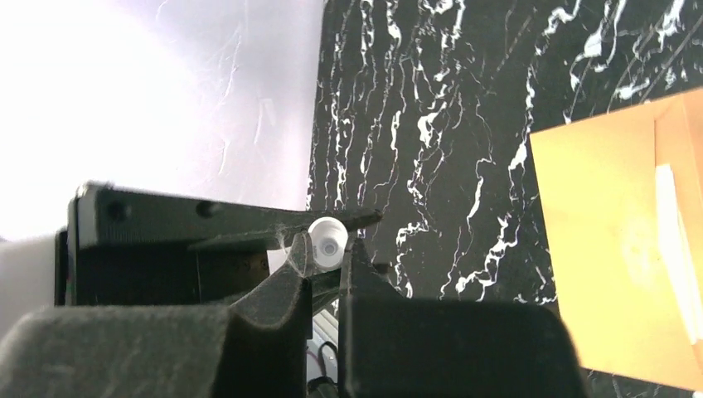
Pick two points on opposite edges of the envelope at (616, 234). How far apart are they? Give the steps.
Real span ~ 22.1 cm
Opposite edges: (616, 112), (616, 373)
Span in the image = 373 - 112 = 261 px
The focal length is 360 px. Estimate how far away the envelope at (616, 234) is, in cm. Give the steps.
Distance from the camera = focal length * real span / span in the image = 360 * 22.1 / 261 = 30.5 cm
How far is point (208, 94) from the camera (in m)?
0.567
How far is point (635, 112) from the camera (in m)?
0.278
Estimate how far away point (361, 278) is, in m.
0.096
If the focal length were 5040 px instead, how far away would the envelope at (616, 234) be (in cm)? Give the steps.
Distance from the camera = focal length * real span / span in the image = 5040 * 22.1 / 261 = 426.8 cm
